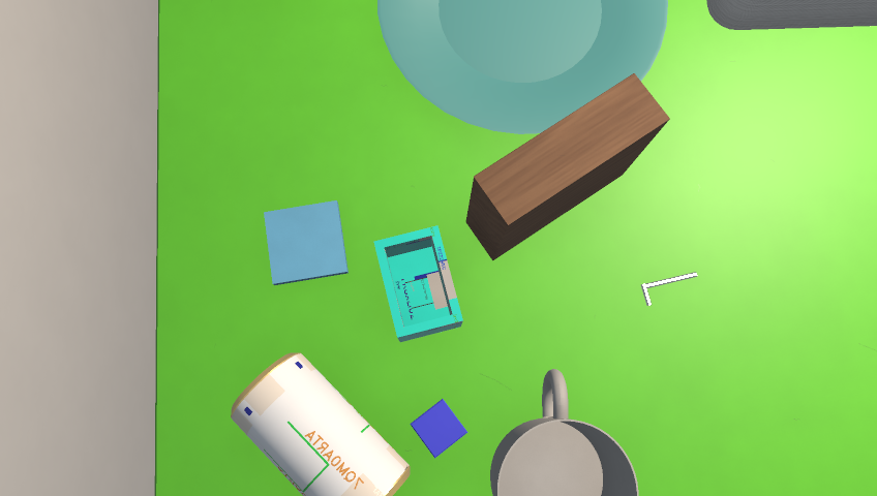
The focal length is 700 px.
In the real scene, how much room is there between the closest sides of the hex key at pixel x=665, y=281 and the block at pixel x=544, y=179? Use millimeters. 81 mm
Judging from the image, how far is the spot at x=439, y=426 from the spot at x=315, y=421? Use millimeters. 90 mm
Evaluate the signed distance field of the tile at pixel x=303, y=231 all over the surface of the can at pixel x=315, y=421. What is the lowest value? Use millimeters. 61 mm
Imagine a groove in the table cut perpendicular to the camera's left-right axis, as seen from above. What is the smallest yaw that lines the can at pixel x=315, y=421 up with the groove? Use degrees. 47°
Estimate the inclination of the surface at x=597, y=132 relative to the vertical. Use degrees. 90°
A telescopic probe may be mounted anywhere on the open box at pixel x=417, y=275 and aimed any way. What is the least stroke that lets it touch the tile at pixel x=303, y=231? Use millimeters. 26 mm
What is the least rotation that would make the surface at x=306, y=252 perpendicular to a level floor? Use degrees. 90°
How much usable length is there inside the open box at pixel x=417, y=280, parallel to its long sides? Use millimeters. 61 mm
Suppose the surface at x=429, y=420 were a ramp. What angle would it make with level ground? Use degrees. 0°
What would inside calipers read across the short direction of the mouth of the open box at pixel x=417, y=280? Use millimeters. 37 mm
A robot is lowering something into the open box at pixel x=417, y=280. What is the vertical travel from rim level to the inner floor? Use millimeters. 39 mm
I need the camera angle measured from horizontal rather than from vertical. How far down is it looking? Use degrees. 78°
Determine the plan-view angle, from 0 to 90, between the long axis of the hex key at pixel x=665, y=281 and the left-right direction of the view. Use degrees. 13°
